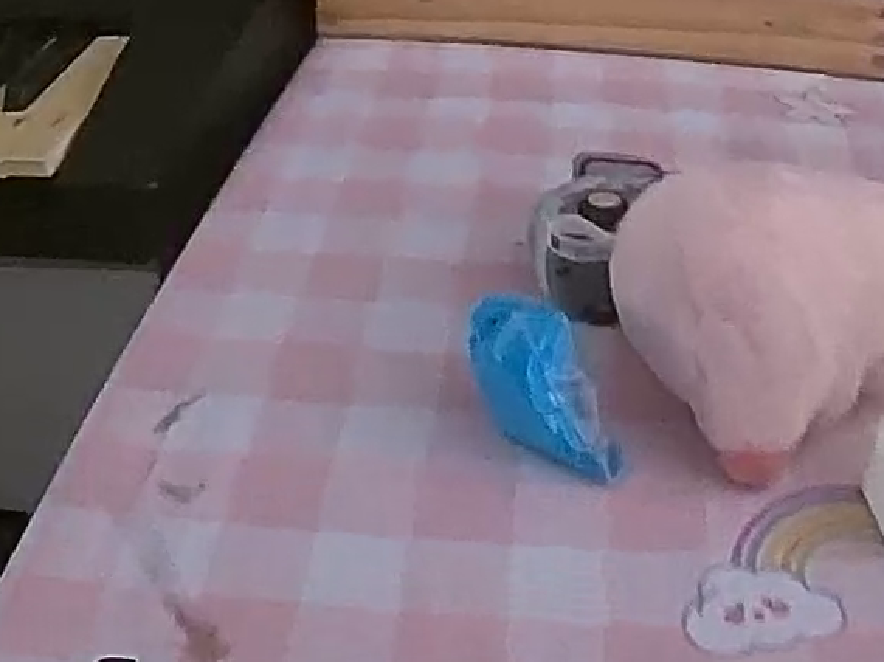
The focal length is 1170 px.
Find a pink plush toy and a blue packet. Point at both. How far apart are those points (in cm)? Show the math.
Pink plush toy: at (771, 290), depth ≈ 29.6 cm
Blue packet: at (521, 346), depth ≈ 31.3 cm
Gap in the image plane ≈ 6.6 cm
Depth gap = 31.3 − 29.6 = 1.7 cm
Distance = √(gap in the image plane² + depth gap²) = √(6.6² + 1.7²) = 6.8 cm
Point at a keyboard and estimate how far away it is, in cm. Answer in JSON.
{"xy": [30, 51], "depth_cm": 50.5}
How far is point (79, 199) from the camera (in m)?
0.44
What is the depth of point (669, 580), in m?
0.30
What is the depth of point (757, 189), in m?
0.31
